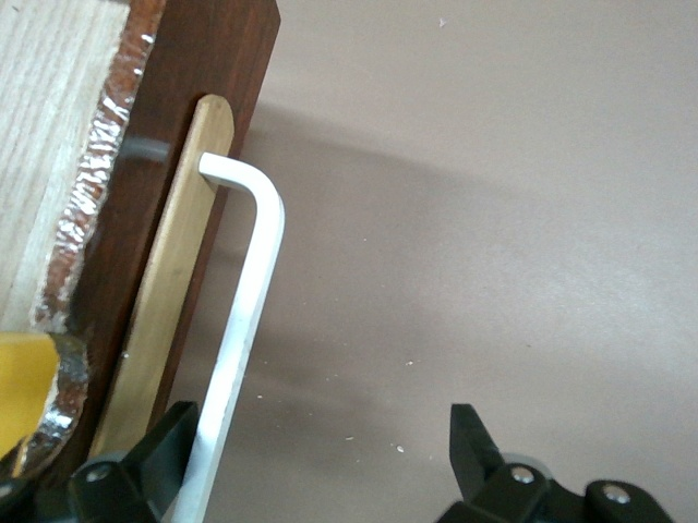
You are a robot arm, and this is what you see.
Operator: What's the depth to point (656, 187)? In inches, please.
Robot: 10.8
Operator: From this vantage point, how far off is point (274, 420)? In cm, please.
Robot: 27.8
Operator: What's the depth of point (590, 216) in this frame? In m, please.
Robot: 0.275
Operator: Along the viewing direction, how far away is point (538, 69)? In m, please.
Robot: 0.290
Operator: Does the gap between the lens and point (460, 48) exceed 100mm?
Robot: yes
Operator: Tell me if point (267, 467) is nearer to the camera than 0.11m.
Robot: no
